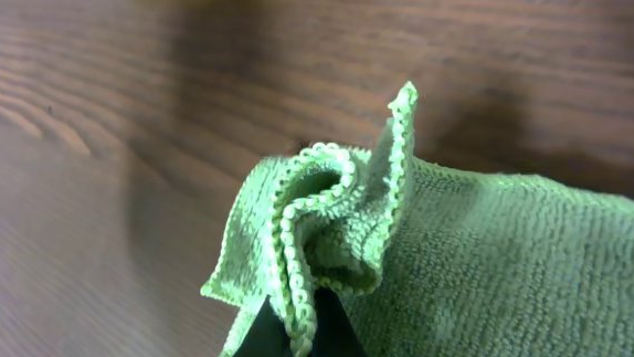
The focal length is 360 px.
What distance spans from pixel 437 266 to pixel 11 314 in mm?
268

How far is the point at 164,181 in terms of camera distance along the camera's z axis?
0.192m

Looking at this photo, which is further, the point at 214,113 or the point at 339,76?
the point at 214,113

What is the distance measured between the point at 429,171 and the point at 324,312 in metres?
0.078

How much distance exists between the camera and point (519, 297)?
0.376 feet

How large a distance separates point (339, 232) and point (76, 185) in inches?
8.02

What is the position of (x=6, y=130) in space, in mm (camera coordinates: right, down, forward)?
(-243, -37, 266)

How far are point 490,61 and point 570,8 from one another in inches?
1.20

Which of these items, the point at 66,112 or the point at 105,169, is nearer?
the point at 105,169

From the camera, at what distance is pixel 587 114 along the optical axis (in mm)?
124

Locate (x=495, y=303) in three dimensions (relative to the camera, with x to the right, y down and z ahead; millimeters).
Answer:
(57, 40, 117)

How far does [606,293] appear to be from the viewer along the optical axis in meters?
0.108

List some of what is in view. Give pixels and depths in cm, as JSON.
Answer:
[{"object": "cloth", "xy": [479, 259], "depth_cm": 12.0}]

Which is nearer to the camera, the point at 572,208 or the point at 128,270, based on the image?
the point at 572,208

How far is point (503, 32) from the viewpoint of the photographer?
0.455 feet

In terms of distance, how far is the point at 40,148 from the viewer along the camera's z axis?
9.60 inches

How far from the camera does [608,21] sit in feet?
0.415

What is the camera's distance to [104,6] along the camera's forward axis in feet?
0.799
